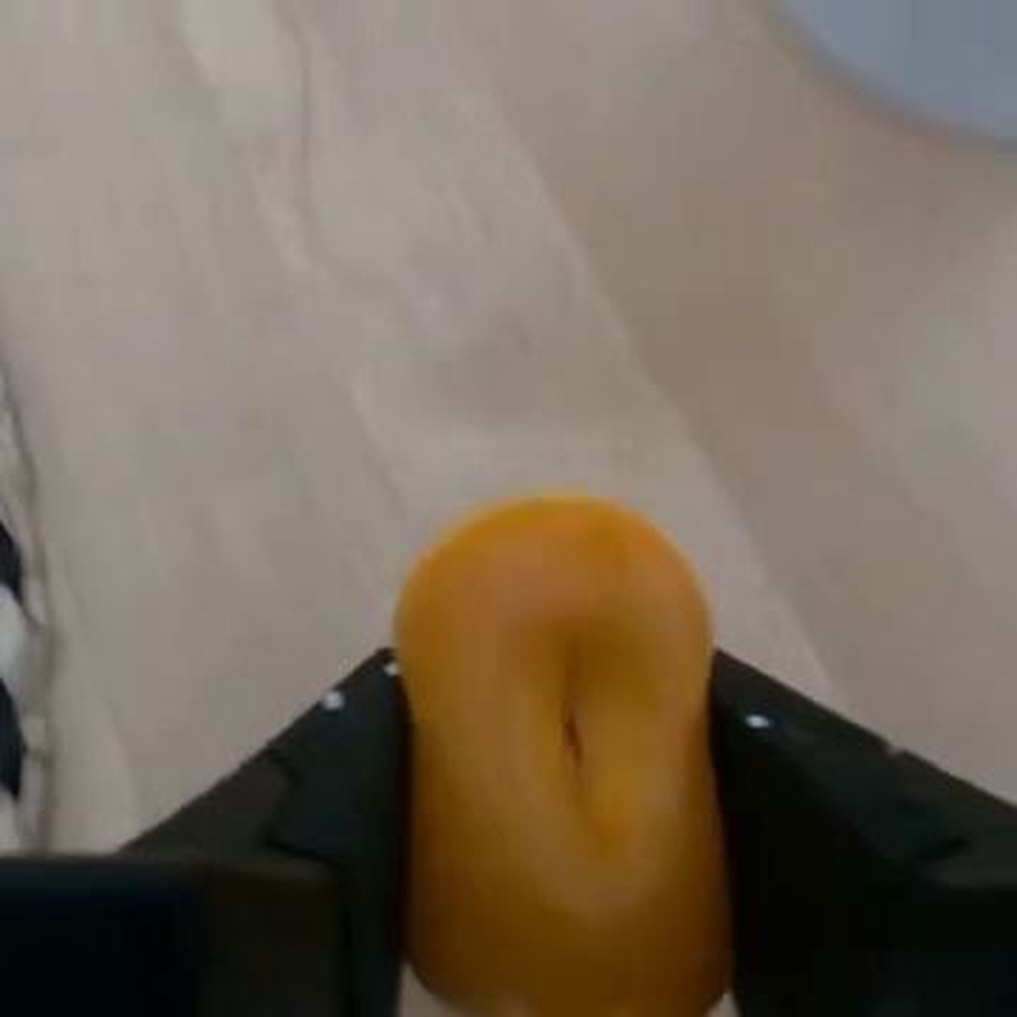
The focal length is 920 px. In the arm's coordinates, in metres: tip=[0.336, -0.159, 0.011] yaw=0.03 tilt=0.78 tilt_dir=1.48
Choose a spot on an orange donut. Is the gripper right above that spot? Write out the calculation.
Orange donut: at (557, 741)
Where the gripper would land: (546, 677)
Offset right in the picture ≈ -0.003 m
Offset up in the picture ≈ -0.011 m
Picture right, in the arm's axes = (cos(yaw), sin(yaw)) = (cos(0.03), sin(0.03)) = (1.000, 0.030)
Picture up, in the arm's axes = (-sin(yaw), cos(yaw)) = (-0.030, 1.000)
Move = offset right × picture right + offset up × picture up = -0.003 × (1.000, 0.030) + (-0.011) × (-0.030, 1.000) = (-0.003, -0.011) m
Goal = tip + move = (0.336, -0.159) + (-0.003, -0.011) = (0.333, -0.170) m
Distance to move = √((-0.003)² + (-0.011)²) = 0.011 m
Lined up (within 0.02 m)? 0.011 < 0.02, so yes
